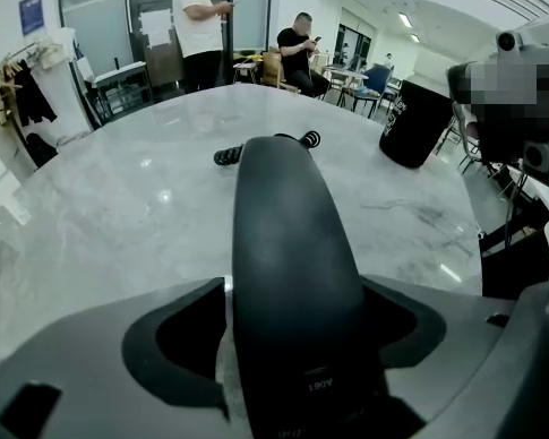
Q1. Check: the point at (144, 230) nearer than 8 cm to camera?
(A) No (B) Yes
A1. A

Q2. how far away is the point at (429, 277) from the camera in this shot
(A) 26 cm (B) 11 cm (C) 41 cm (D) 17 cm
A2. B

Q3. How far away from the viewer does the point at (180, 203) sit?
(A) 15 cm (B) 10 cm (C) 24 cm (D) 38 cm
A3. A

